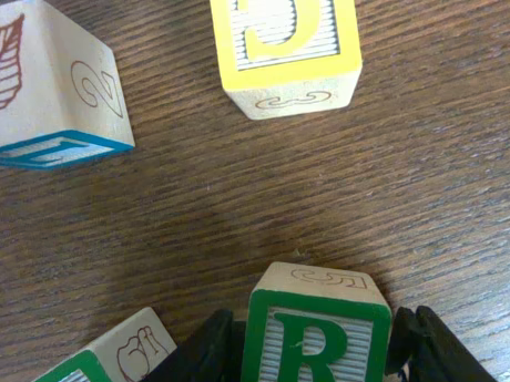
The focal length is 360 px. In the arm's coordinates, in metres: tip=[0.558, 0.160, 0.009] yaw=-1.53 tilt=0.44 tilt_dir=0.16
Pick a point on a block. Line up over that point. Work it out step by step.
Block: at (287, 44)
Where the gripper would land: (297, 330)
Offset right in the picture ≈ -0.001 m
Offset up in the picture ≈ 0.069 m
Picture right, in the arm's axes = (cos(yaw), sin(yaw)) = (cos(-1.53), sin(-1.53)) = (0.041, -0.999)
Picture up, in the arm's axes = (-sin(yaw), cos(yaw)) = (0.999, 0.041)
Move = offset right * picture right + offset up * picture up = -0.001 * (0.041, -0.999) + 0.069 * (0.999, 0.041) = (0.069, 0.004) m
New position = tip + move = (0.558, 0.160) + (0.069, 0.004) = (0.627, 0.164) m
Distance to move = sqrt(0.069^2 + 0.004^2) = 0.069 m
Already lined up (within 0.02 m)? 0.069 >= 0.02, so no
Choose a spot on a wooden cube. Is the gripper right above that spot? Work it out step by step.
Wooden cube: at (319, 319)
Where the gripper would land: (297, 330)
Offset right in the picture ≈ 0.006 m
Offset up in the picture ≈ 0.008 m
Picture right, in the arm's axes = (cos(yaw), sin(yaw)) = (cos(-1.53), sin(-1.53)) = (0.041, -0.999)
Picture up, in the arm's axes = (-sin(yaw), cos(yaw)) = (0.999, 0.041)
Move = offset right * picture right + offset up * picture up = 0.006 * (0.041, -0.999) + 0.008 * (0.999, 0.041) = (0.008, -0.006) m
New position = tip + move = (0.558, 0.160) + (0.008, -0.006) = (0.566, 0.154) m
Distance to move = sqrt(0.008^2 + (-0.006)^2) = 0.010 m
Lined up (within 0.02 m)? 0.010 < 0.02, so yes
